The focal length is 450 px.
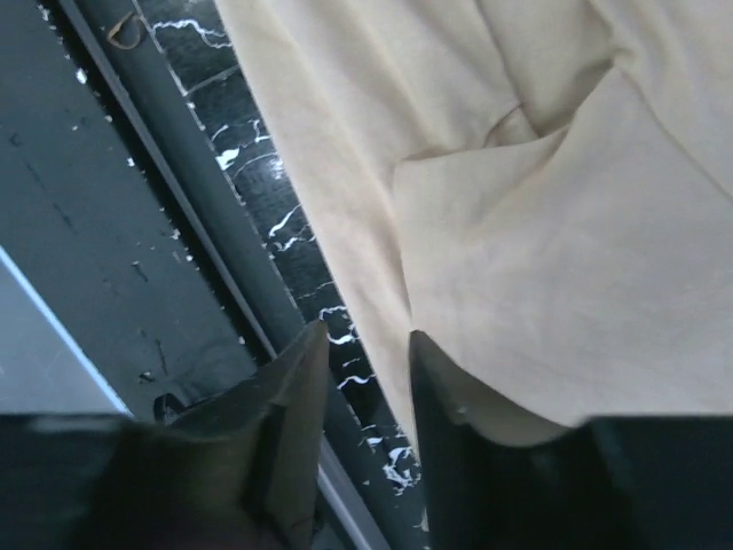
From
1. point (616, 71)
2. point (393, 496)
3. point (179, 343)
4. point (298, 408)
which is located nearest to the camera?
point (298, 408)

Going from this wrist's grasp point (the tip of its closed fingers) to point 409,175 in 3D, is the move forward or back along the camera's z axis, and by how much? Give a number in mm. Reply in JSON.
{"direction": "forward", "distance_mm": 46}

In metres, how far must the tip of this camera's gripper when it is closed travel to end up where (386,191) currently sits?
0.083

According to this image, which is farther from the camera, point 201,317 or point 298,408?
point 201,317

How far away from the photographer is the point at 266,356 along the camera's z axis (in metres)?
0.277

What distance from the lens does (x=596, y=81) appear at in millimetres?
167

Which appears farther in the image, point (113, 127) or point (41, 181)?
point (41, 181)

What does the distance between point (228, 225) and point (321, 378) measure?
0.131 metres

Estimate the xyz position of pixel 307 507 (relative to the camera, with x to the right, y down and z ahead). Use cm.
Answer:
(-1.6, 5.7, 11.1)

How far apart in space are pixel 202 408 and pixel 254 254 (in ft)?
0.540

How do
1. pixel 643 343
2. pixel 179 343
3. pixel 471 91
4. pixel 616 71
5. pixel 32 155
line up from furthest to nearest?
1. pixel 179 343
2. pixel 32 155
3. pixel 643 343
4. pixel 471 91
5. pixel 616 71

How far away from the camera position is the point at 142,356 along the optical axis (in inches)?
11.40

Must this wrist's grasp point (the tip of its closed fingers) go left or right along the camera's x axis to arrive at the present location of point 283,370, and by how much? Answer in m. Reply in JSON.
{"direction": "left", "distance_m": 0.018}

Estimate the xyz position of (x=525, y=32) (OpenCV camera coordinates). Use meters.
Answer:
(0.058, -0.093, 0.167)

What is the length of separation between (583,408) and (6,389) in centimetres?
40.0

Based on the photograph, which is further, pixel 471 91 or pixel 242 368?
pixel 242 368

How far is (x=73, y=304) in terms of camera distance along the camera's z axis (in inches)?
11.02

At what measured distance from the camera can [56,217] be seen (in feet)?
0.824

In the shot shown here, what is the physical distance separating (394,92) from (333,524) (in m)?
0.296

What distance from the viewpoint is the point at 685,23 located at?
147 mm

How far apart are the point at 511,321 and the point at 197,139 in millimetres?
176

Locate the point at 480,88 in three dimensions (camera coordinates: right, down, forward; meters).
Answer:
(0.044, -0.077, 0.179)

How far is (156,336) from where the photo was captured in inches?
11.00

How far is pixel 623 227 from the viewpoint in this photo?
0.179m

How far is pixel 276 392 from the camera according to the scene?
0.297 ft

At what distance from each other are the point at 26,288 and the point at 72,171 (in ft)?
0.323

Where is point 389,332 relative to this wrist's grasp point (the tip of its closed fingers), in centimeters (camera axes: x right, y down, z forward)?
(1.2, 0.9, 8.9)
